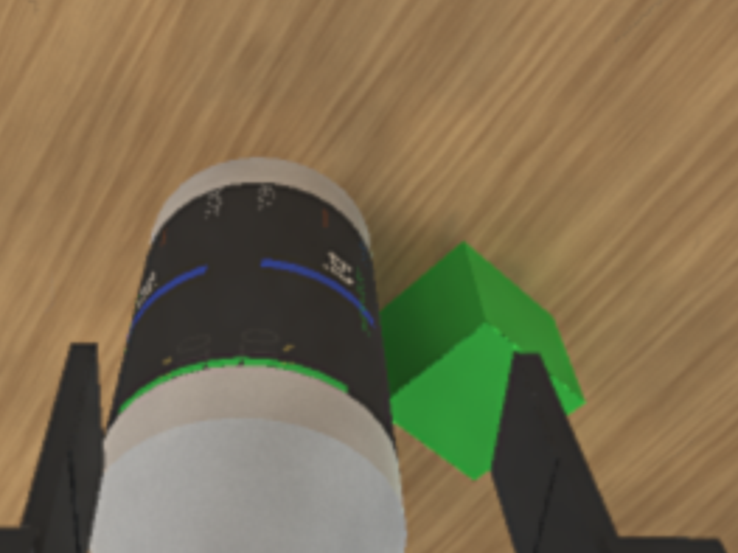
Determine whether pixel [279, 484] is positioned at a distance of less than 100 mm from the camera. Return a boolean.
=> false
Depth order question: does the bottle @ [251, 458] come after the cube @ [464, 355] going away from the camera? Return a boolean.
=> false
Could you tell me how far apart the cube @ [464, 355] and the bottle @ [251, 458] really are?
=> 98 mm
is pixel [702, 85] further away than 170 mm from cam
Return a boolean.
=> true
